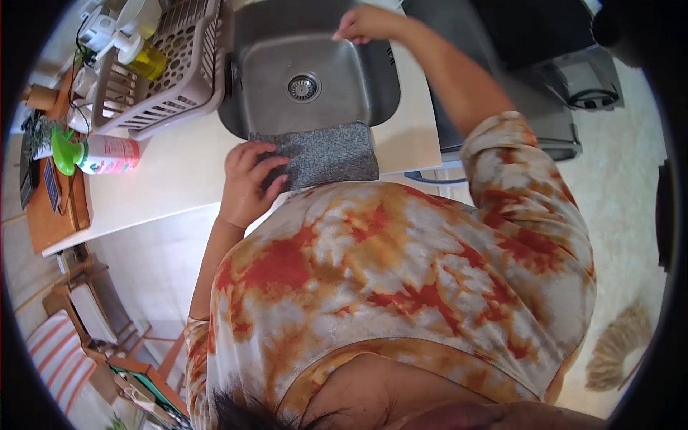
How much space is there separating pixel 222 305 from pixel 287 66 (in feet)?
2.080

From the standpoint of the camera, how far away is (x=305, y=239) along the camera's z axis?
0.208 metres

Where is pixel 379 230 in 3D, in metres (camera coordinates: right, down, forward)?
(0.034, 0.012, 0.176)

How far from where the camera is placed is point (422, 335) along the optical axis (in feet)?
0.404

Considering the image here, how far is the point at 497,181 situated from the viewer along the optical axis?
0.594 feet

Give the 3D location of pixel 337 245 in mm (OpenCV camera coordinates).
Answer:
(0, 26, 187)

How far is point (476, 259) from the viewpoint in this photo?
14.1cm

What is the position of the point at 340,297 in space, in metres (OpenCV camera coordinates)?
(0.002, 0.062, 0.158)

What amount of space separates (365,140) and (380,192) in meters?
0.228

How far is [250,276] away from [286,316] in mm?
53

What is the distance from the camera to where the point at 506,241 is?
14.0 cm

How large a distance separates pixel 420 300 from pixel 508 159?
17.5 cm

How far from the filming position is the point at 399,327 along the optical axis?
0.435ft

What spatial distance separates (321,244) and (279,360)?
0.107 meters

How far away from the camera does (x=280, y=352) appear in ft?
0.463

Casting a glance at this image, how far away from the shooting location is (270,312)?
162 mm

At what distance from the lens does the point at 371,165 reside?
403 millimetres
